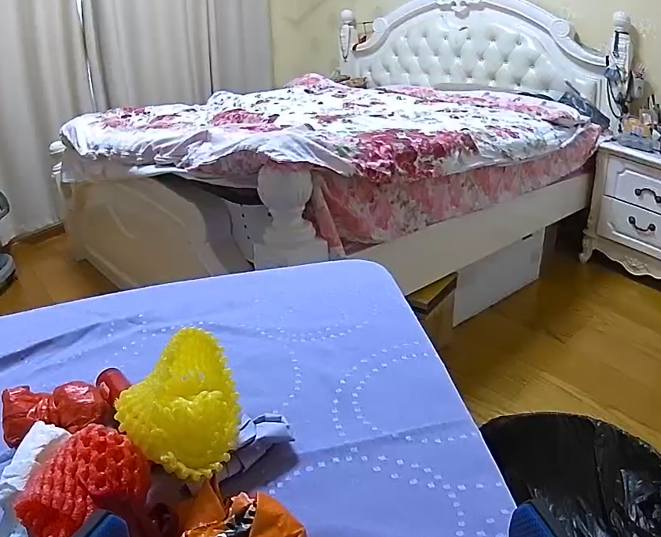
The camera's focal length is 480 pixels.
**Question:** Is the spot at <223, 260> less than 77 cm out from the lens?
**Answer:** No.

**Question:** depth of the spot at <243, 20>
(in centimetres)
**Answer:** Roughly 314.4 cm from the viewpoint.

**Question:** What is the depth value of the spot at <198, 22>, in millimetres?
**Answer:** 2913 mm or so.

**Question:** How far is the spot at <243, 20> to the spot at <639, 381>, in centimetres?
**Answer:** It comes to 325.0 cm.

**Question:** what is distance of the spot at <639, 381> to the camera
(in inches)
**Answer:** It's 47.9 in away.

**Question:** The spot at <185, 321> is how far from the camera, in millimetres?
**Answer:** Maybe 413 mm.

